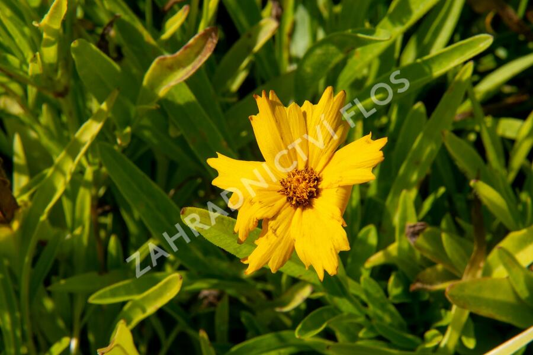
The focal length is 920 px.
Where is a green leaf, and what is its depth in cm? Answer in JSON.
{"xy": [55, 192], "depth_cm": 27.9}
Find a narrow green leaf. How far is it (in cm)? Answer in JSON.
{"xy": [429, 139], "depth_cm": 28.5}
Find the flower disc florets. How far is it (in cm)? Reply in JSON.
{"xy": [300, 186], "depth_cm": 23.2}
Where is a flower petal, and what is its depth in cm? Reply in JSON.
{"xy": [325, 128], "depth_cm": 22.8}
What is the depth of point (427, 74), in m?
0.274
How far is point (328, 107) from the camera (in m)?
0.228
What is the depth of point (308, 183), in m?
0.232
